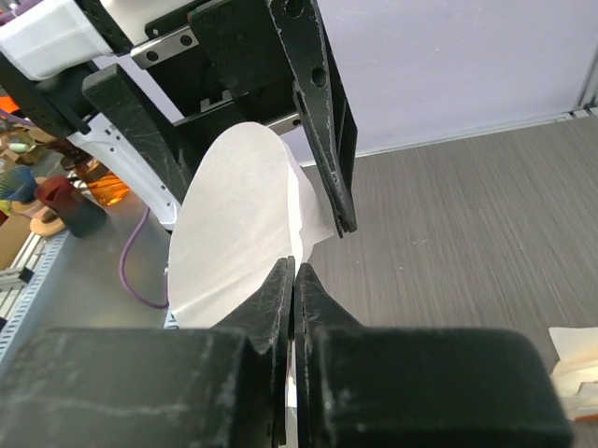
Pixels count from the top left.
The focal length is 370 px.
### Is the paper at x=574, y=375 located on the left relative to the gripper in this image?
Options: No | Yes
No

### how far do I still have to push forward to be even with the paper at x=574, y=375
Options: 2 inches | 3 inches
2 inches

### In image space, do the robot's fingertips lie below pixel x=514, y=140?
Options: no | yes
yes

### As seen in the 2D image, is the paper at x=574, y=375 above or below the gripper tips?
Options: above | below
below

